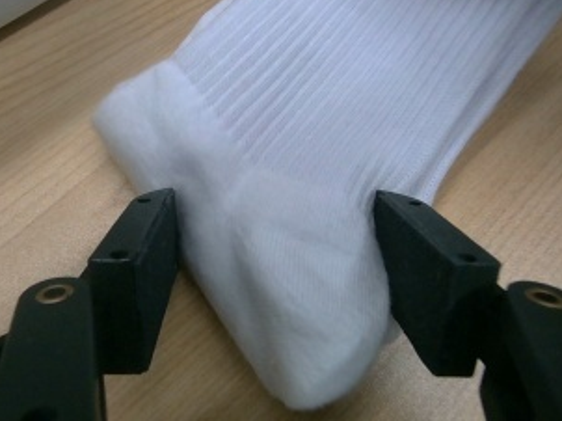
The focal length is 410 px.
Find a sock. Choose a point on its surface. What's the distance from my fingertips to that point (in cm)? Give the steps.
Where the fingertips would meet: at (271, 224), depth ≈ 11.4 cm
Sock: at (322, 95), depth ≈ 14.8 cm
Forward = object depth - fingertip depth = 14.8 - 11.4 = 3.4 cm
Right of the fingertips ≈ 2.2 cm
Down from the fingertips ≈ -4.5 cm
Distance = sqrt(forward^2 + right^2 + down^2) = sqrt(3.4^2 + 2.2^2 + (-4.5)^2) = 6.1 cm
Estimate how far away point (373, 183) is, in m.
0.12
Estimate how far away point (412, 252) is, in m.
0.09
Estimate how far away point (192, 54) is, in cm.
15.5
